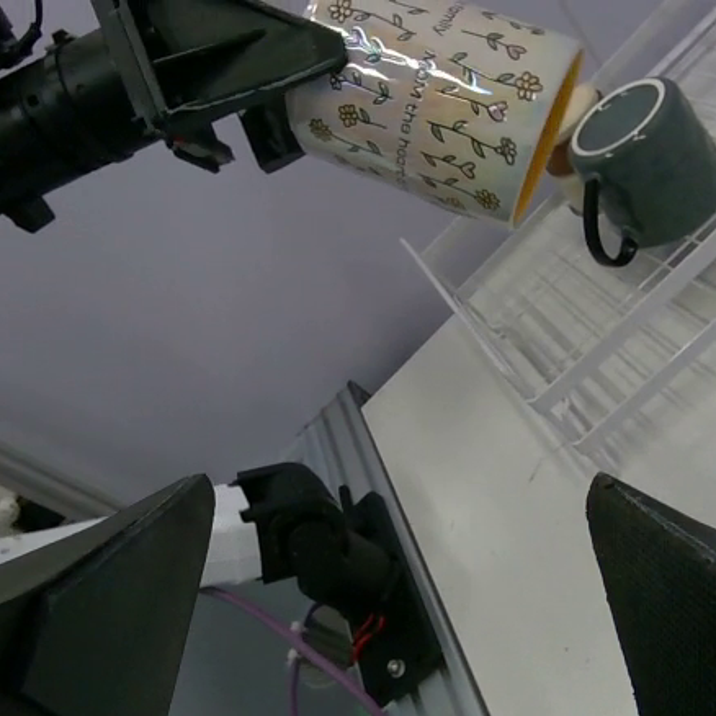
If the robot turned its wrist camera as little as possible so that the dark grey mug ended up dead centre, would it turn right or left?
right
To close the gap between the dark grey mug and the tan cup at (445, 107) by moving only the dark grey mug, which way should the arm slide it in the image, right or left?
left
